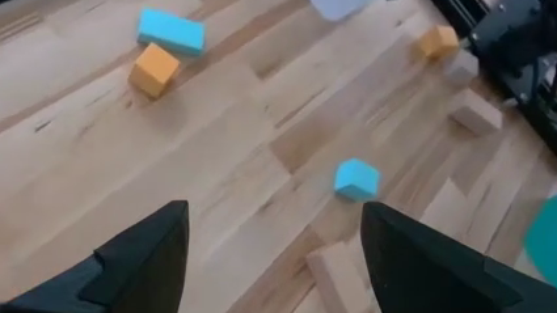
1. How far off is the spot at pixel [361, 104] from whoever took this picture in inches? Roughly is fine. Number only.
20
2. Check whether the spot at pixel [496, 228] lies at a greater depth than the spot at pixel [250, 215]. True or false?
true
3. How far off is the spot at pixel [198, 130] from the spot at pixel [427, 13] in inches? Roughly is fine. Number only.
16
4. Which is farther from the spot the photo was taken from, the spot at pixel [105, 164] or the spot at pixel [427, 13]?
spot at pixel [427, 13]
